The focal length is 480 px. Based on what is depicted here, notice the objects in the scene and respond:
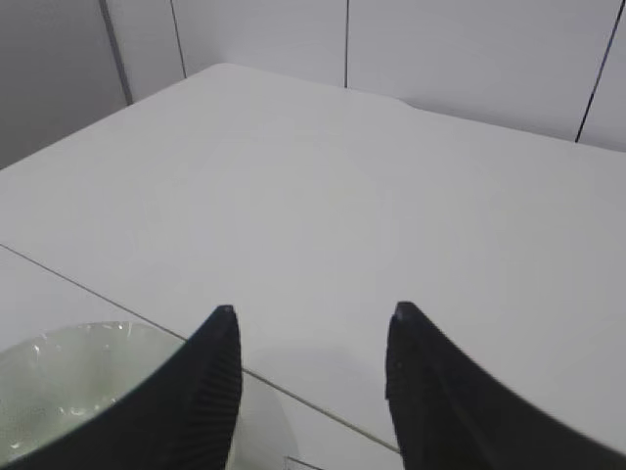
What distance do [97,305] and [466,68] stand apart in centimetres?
63.3

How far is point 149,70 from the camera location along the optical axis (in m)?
1.151

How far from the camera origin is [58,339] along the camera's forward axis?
38.3 centimetres

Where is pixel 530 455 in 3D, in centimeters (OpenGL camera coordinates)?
(2.7, -3.0, -6.1)

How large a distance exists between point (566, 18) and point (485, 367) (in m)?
0.514

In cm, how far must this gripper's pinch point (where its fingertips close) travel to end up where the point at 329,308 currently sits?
35.6

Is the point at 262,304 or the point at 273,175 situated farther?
the point at 273,175

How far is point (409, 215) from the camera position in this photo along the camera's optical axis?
23.17 inches

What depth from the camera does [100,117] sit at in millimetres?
1176

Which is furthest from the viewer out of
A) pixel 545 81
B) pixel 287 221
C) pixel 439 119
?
pixel 439 119

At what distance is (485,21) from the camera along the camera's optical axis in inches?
28.32

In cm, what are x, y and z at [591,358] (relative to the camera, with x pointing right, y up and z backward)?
(24.1, -12.4, -42.1)

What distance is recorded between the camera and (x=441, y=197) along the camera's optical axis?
0.619m

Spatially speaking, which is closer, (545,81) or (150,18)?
(545,81)

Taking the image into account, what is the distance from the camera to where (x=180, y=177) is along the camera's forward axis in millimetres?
668

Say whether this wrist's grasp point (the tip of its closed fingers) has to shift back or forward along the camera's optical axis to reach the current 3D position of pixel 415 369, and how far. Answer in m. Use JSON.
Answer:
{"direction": "back", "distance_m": 0.027}

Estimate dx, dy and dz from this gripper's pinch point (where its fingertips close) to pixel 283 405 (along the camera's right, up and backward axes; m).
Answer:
(-0.024, -0.127, -0.268)

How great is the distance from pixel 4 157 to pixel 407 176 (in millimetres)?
846

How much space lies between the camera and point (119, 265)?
52.5 cm

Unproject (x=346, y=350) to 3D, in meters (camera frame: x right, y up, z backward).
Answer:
(0.029, -0.120, -0.432)

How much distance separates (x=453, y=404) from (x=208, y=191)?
1.939ft

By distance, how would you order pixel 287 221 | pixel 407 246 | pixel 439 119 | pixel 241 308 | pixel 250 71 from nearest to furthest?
pixel 241 308 → pixel 407 246 → pixel 287 221 → pixel 439 119 → pixel 250 71

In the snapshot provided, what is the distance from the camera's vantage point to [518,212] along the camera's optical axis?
0.589 metres

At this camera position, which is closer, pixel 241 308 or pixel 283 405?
pixel 283 405

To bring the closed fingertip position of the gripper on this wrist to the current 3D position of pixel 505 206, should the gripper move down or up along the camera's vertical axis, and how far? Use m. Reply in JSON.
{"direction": "up", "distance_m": 0.038}

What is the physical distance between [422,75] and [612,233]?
15.74 inches

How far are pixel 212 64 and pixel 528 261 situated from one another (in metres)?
0.788
